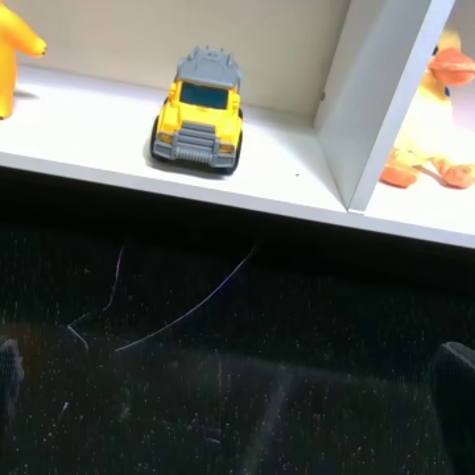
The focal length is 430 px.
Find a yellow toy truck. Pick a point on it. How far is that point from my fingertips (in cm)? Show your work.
Where the fingertips would meet: pixel (200, 396), depth: about 9.6 cm
Yellow toy truck: pixel (198, 129), depth: about 28.3 cm
Forward = object depth - fingertip depth = 28.3 - 9.6 = 18.7 cm
Right of the fingertips: about -0.1 cm
Down from the fingertips: about -10.8 cm
Straight-line distance = sqrt(forward^2 + right^2 + down^2) = sqrt(18.7^2 + (-0.1)^2 + (-10.8)^2) = 21.6 cm
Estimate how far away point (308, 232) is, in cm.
44.6
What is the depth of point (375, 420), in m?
0.27
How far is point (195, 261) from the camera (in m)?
0.38
